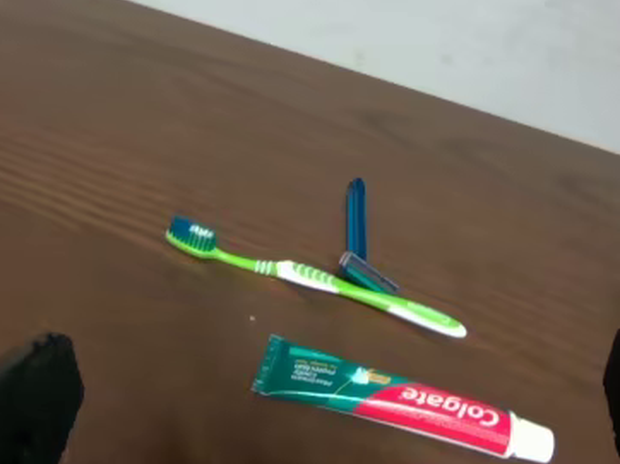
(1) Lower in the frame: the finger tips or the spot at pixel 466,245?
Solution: The finger tips are lower in the frame.
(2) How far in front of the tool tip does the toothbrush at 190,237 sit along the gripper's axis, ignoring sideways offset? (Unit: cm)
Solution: Around 20.5 cm to go.
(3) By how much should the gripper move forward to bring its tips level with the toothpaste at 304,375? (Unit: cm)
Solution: It's 12.5 cm.
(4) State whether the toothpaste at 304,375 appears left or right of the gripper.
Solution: Pretty sure it's left.
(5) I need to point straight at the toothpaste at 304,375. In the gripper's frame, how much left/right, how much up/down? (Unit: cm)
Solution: In gripper coordinates, pointing the fingers straight at the toothpaste at 304,375 calls for a shift of 1.2 cm to the left and 13.8 cm down.
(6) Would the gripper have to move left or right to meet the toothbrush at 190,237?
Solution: Left, as far as I can tell.
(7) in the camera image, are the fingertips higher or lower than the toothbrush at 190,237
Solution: In the camera image, the fingertips appear lower than the toothbrush at 190,237.
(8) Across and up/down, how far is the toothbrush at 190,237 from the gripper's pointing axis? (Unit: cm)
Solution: Go 8.1 cm to the left and 11.2 cm down.
